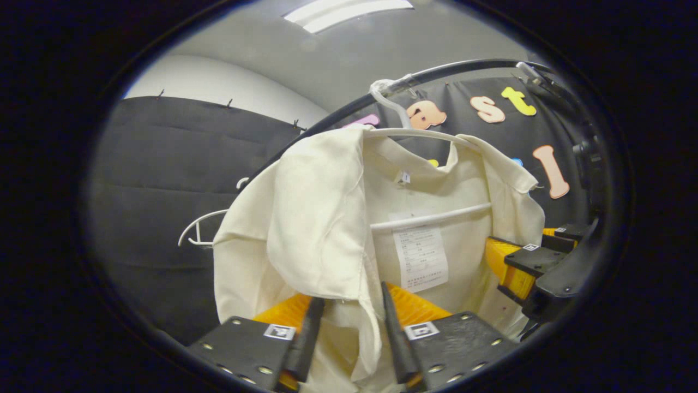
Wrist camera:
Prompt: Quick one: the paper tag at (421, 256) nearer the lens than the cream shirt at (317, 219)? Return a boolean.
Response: false

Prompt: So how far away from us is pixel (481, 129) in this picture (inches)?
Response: Approximately 25.7 inches.

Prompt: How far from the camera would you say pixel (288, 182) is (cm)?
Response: Roughly 12.8 centimeters.

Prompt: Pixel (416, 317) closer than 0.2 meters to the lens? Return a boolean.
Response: true

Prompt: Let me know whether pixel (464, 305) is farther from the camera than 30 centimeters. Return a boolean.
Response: false

